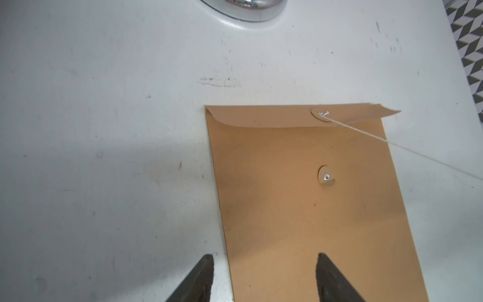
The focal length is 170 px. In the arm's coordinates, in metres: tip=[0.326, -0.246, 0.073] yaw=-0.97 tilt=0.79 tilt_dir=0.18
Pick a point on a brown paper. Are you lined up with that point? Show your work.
Brown paper: pixel (289, 218)
Going straight down, the gripper lands at: (227, 236)
Gap right in the picture ≈ 0.065 m
Gap up in the picture ≈ 0.013 m
Picture right, in the arm's axes = (cos(yaw), sin(yaw)) = (cos(-0.97), sin(-0.97)) = (0.565, -0.825)
Picture up, in the arm's axes = (-sin(yaw), cos(yaw)) = (0.825, 0.565)
Move = gap right × picture right + gap up × picture up = 0.065 × (0.565, -0.825) + 0.013 × (0.825, 0.565) = (0.047, -0.046) m
New position = tip + move = (0.326, -0.246) + (0.047, -0.046) = (0.373, -0.292) m
Distance to move = √(0.047² + (-0.046)²) = 0.066 m
Lined up (within 0.02 m)? 0.066 ≥ 0.02, so no
